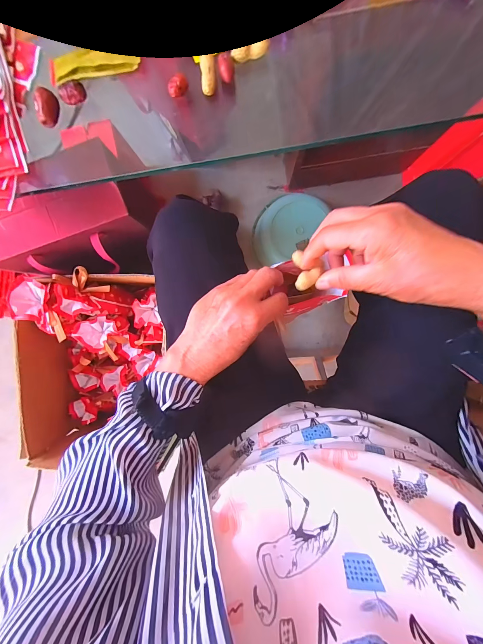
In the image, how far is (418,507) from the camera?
18.8 centimetres

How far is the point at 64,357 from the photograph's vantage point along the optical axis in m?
0.619

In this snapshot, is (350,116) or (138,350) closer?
(138,350)

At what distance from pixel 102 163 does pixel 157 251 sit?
0.216m

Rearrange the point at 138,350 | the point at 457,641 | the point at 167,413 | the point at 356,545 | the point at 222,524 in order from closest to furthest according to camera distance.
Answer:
the point at 457,641, the point at 356,545, the point at 222,524, the point at 167,413, the point at 138,350

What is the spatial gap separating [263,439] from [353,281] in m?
0.209

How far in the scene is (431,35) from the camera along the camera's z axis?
912mm

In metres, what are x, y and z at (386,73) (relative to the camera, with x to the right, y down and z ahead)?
(0.592, -1.016, 1.035)

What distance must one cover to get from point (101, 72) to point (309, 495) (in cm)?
47.5

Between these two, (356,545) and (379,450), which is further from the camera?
(379,450)

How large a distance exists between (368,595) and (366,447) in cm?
12.6

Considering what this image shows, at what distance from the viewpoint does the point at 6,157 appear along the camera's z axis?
11.47 inches

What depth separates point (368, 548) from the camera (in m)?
0.172

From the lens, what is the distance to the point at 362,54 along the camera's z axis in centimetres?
98.9

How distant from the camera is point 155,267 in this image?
0.307m

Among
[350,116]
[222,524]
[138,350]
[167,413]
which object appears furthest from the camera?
[350,116]

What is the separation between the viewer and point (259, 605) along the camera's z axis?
153 millimetres

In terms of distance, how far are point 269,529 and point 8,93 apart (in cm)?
50.9

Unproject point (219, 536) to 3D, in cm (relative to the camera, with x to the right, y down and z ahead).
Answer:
(-1.7, 16.7, 19.6)

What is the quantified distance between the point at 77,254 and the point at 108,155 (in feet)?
0.580

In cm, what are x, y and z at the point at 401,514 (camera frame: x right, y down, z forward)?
(10.4, 12.5, 16.5)

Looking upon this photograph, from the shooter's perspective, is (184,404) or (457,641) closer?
(457,641)

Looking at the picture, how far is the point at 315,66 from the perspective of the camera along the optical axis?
1.006m
